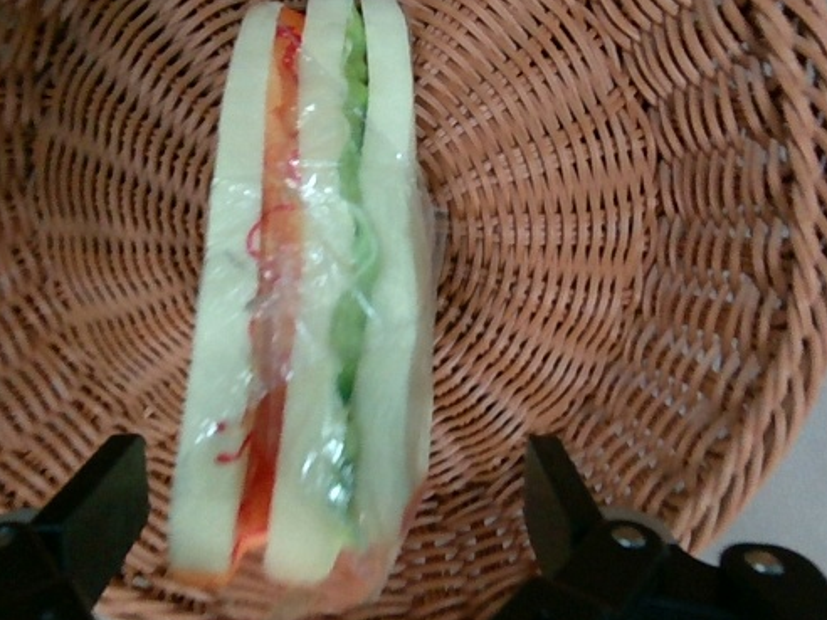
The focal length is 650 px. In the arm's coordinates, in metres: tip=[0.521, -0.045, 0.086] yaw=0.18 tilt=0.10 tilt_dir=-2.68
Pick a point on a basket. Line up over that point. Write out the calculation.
Basket: pixel (636, 136)
Spot straight below the gripper: (351, 454)
Error right in the image ≈ 0.082 m
Error up in the image ≈ 0.077 m
Image right, in the arm's axes = (cos(yaw), sin(yaw)) = (cos(0.18), sin(0.18)) = (0.984, 0.179)
Image up, in the arm's axes = (-sin(yaw), cos(yaw)) = (-0.179, 0.984)
Move = error right · image right + error up · image up = 0.082 · (0.984, 0.179) + 0.077 · (-0.179, 0.984) = (0.067, 0.090) m
Goal = tip + move = (0.521, -0.045) + (0.067, 0.090) = (0.588, 0.045) m
Distance to move = √(0.067² + 0.090²) = 0.112 m
Lined up to begin with (within 0.02 m)? 0.112 ≥ 0.02, so no
